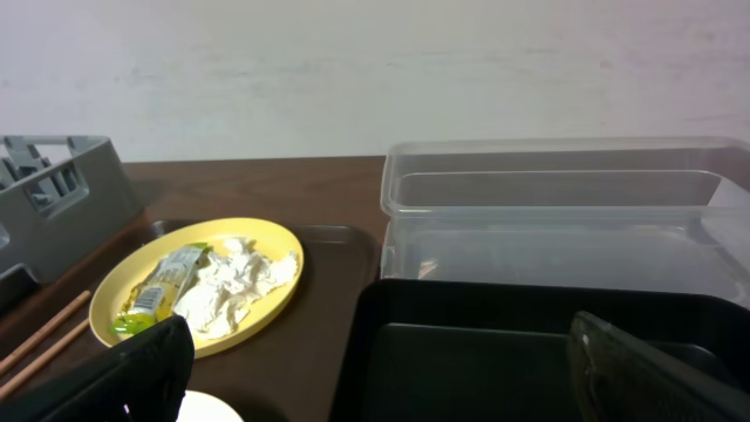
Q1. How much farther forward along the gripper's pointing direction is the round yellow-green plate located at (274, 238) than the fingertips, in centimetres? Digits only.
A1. 28.0

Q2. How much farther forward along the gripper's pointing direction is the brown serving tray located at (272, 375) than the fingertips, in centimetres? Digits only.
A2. 13.0

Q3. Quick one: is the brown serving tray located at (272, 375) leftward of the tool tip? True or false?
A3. True.

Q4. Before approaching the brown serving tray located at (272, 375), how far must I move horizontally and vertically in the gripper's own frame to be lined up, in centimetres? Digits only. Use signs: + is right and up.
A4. [-7.4, -15.5]

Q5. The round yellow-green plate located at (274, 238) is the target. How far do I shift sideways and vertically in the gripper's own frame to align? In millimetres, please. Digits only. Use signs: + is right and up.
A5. [-104, -123]

